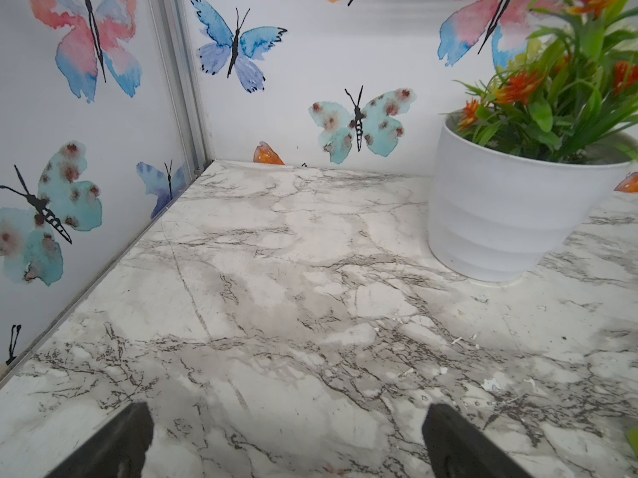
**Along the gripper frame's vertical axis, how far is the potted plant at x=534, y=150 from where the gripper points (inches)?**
In the gripper's own frame, the vertical correction needed to align with the potted plant at x=534, y=150 is 2.3 inches up.

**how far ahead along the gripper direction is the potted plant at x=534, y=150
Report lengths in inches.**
5.6 inches from the fingertips.

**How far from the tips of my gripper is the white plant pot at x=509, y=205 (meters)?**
Approximately 0.216 meters.

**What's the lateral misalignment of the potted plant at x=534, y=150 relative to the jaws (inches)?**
About 6.7 inches to the right.

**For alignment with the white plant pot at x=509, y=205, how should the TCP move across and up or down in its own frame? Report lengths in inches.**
You'd move 6.5 inches to the right and 0.9 inches up.

